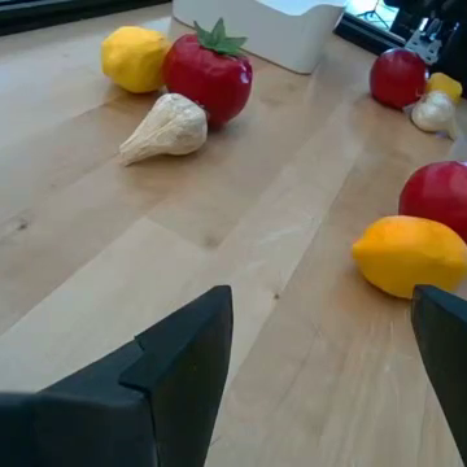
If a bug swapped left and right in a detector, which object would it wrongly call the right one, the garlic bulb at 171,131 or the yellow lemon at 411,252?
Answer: The garlic bulb.
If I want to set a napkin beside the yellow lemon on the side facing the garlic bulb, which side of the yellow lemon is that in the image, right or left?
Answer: Left.
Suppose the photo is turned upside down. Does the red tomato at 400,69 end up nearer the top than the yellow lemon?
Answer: No.
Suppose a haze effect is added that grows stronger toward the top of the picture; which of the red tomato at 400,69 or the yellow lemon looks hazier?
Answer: The red tomato.
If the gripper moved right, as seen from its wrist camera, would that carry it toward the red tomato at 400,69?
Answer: Yes.
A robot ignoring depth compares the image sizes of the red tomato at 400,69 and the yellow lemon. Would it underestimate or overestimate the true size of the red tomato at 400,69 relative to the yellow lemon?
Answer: Underestimate.
